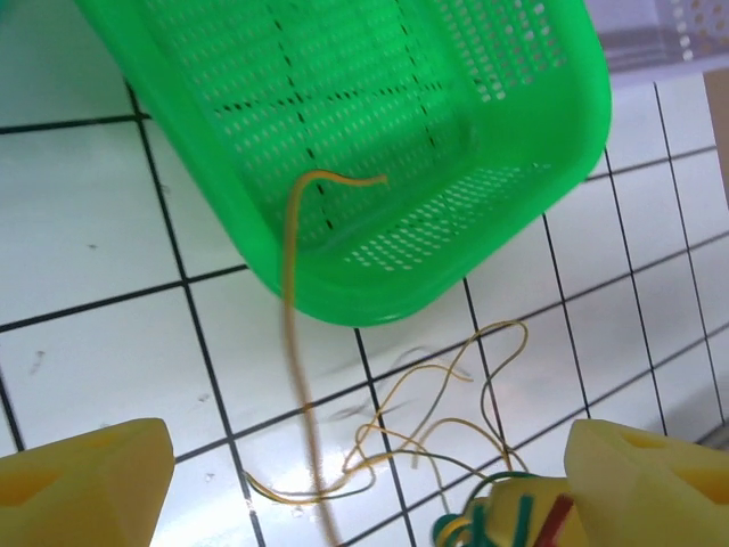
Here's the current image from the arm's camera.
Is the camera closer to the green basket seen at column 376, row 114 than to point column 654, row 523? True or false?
False
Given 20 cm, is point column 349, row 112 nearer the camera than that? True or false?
False
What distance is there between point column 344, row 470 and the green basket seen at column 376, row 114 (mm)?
250
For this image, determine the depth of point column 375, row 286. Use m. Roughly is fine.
0.22
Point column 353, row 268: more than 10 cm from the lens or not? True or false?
True
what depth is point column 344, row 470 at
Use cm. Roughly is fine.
31
